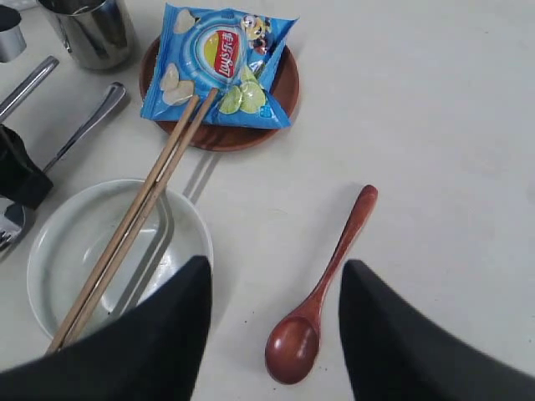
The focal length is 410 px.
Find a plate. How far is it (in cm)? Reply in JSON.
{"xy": [216, 138], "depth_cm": 37.6}
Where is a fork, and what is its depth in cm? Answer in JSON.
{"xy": [115, 95], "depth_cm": 39.8}
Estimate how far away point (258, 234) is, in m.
0.36
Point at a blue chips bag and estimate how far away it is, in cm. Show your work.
Position in the image: (227, 50)
Opposite edges: (157, 62), (275, 70)
Span in pixels = sqrt((275 - 157)^2 + (70 - 62)^2) = 118 px
Physical span ≈ 10.6 cm
Distance = focal length * physical span / span in pixels = 410 * 10.6 / 118 = 36.8 cm
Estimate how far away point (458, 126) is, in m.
0.41
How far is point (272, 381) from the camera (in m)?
0.32
